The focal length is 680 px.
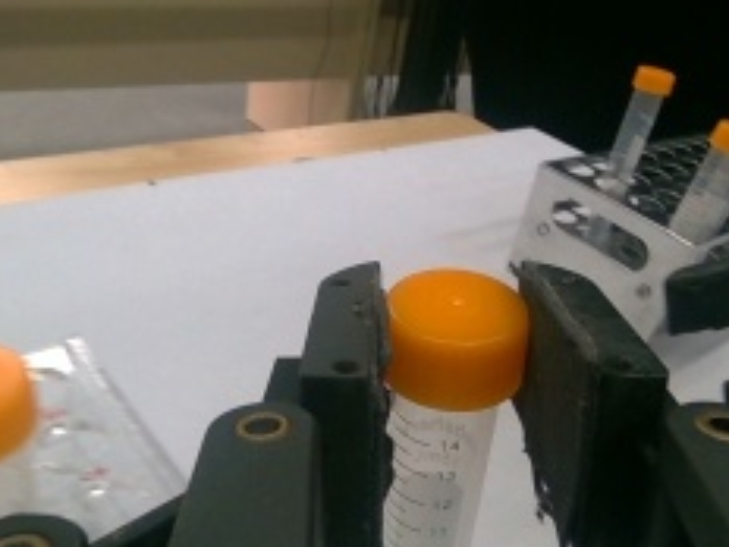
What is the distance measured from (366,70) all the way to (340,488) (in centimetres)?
190.8

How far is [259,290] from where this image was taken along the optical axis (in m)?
0.369

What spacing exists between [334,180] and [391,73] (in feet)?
5.004

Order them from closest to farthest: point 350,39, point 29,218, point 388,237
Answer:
point 29,218, point 388,237, point 350,39

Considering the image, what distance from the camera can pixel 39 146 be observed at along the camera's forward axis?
1.980 metres

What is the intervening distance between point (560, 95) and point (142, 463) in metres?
1.360

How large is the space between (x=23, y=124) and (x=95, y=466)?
219.2 centimetres

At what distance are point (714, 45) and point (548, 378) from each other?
1.202 m

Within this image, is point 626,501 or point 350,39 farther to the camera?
point 350,39

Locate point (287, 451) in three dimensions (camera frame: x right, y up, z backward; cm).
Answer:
(-0.7, -1.7, -6.5)

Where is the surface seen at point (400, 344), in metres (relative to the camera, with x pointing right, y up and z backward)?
(0.005, -0.009, -0.090)

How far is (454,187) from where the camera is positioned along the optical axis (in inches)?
20.89

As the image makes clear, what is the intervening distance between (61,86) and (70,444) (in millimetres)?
1512

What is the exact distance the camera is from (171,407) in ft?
0.935

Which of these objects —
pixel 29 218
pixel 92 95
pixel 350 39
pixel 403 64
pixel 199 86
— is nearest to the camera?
pixel 29 218

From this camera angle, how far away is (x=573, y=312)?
0.087 m

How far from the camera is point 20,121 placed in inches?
82.36

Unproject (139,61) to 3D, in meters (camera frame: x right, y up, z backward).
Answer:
(-0.503, 0.474, -1.565)

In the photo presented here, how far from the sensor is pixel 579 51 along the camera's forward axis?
1.322 metres

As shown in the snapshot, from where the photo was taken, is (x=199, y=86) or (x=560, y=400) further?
(x=199, y=86)

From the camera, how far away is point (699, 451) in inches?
2.47

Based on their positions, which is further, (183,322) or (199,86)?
(199,86)

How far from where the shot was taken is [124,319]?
330 millimetres
